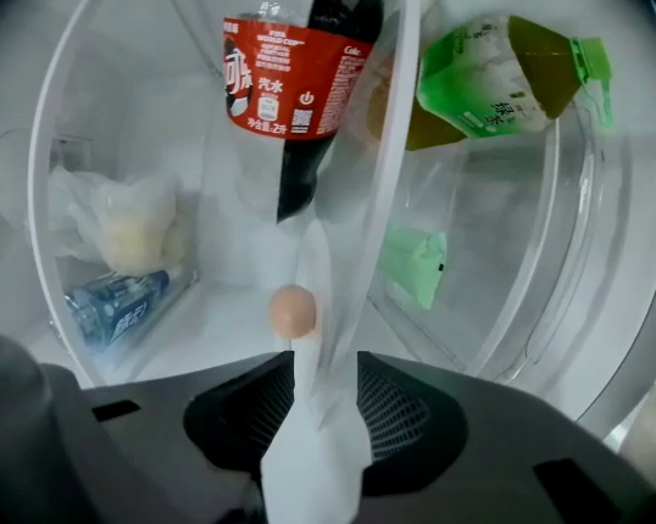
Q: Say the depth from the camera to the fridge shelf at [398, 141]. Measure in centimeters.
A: 7 centimeters
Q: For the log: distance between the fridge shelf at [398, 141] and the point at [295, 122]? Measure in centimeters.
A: 8 centimeters
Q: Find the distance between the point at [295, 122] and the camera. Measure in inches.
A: 4 inches
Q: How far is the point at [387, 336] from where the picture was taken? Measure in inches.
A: 11 inches
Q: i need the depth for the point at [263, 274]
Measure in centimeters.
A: 35 centimeters
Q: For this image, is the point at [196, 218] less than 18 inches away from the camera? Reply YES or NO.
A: YES
